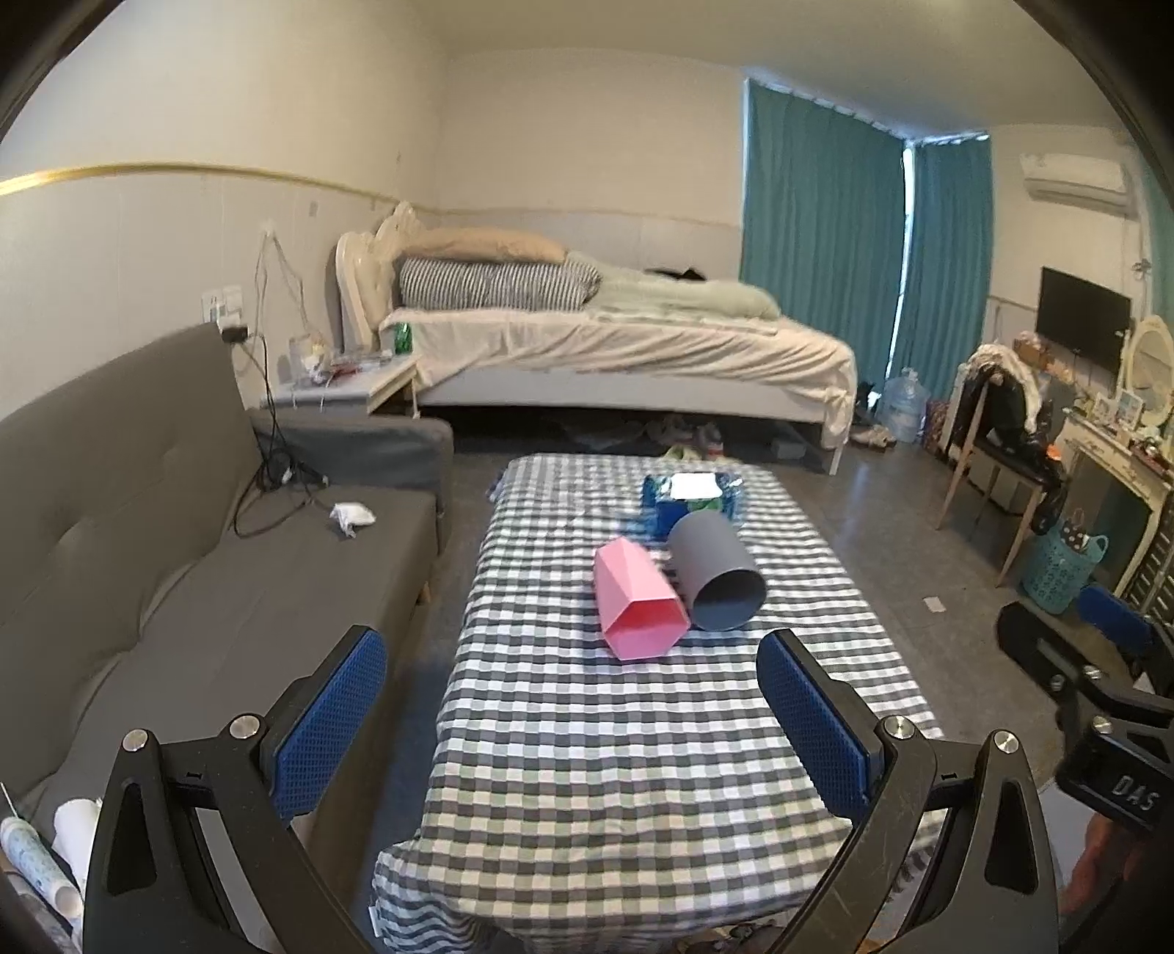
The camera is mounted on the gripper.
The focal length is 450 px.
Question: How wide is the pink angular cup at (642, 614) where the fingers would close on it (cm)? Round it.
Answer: I'd put it at 6cm.

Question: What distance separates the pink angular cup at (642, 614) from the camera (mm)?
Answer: About 325mm.

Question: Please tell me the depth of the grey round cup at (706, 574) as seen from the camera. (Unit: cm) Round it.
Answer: 34cm, roughly.

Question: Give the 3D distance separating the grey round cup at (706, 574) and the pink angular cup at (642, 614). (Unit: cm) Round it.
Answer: That's roughly 6cm.

